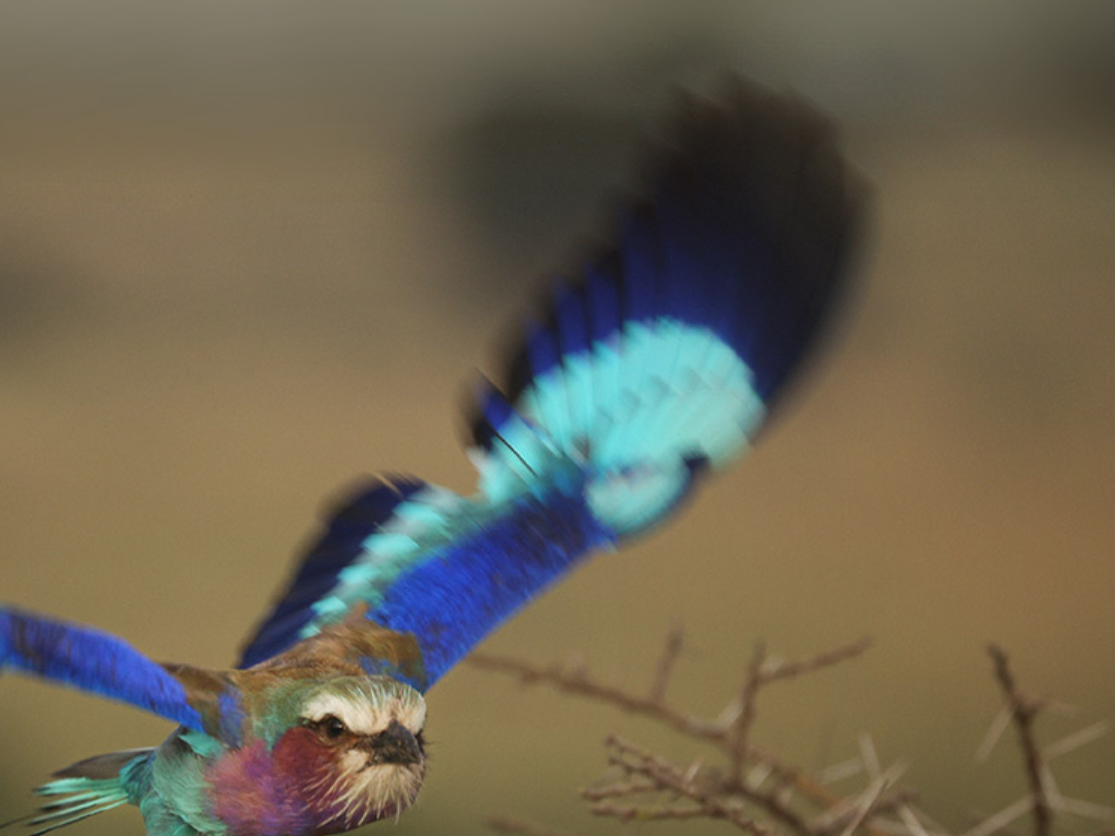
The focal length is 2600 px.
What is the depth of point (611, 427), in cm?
100.6
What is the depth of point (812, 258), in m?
0.952
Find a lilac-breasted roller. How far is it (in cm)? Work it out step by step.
Position in the image: (407, 544)
Edge pixels: (27, 826), (856, 231)
Apparent span = sqrt((856 - 27)^2 + (826 - 231)^2) = 1020 px
Real span ≈ 36.0 cm
Depth = focal length * real span / apparent span = 2600 * 36.0 / 1020 = 91.8 cm
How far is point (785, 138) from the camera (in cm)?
90.7
